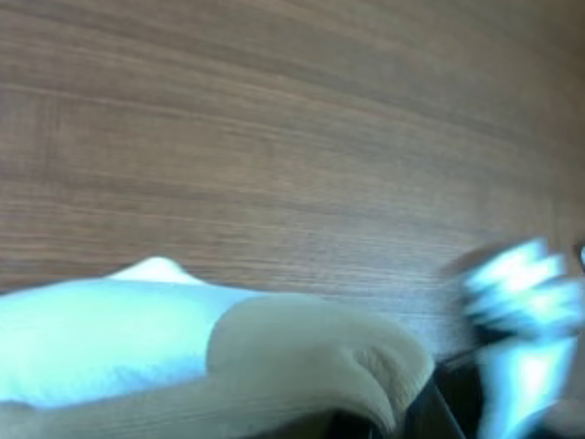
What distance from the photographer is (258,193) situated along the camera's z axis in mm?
412

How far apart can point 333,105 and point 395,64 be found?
3.37 inches

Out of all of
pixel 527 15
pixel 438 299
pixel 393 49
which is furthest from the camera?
pixel 527 15

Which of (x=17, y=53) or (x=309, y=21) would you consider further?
(x=309, y=21)

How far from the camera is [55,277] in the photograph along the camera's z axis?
0.34 m

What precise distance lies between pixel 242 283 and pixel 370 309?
0.323 feet

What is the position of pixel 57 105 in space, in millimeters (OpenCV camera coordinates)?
(-129, -64, 363)

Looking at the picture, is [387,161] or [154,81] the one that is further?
[387,161]

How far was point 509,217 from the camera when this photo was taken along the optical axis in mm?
532

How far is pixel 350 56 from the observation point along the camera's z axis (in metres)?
0.48

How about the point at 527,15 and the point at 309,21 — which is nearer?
the point at 309,21

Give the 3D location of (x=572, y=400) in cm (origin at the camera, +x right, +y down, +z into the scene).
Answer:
(25.0, 16.3, 51.3)

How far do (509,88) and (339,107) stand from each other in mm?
220

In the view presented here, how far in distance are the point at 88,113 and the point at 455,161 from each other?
294 mm

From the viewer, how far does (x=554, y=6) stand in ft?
2.19

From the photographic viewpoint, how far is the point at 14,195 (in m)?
0.34

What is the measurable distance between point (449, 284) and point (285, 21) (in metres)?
0.24

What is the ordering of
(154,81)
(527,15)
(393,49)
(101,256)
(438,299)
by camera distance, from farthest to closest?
(527,15), (393,49), (438,299), (154,81), (101,256)

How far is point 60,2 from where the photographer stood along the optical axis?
0.38m

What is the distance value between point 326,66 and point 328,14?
4.9 cm

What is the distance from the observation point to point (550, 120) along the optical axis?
0.60 meters

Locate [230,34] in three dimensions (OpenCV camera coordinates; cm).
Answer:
(-4.1, -13.0, 43.3)

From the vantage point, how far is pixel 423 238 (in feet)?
1.55
